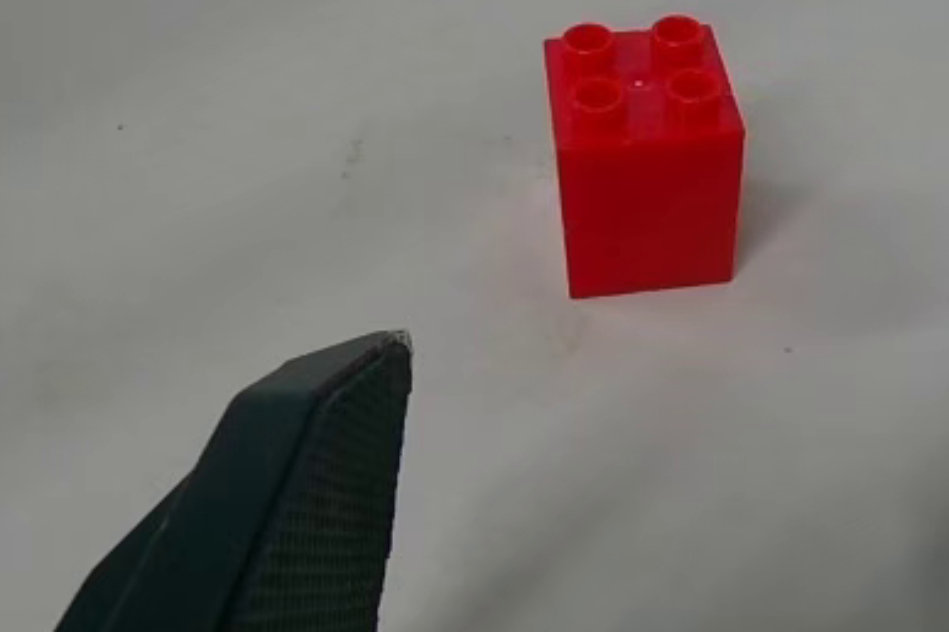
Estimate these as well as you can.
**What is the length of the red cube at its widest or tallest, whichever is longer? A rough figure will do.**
46 millimetres

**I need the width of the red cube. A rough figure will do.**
30 millimetres

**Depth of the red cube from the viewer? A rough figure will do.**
154 millimetres

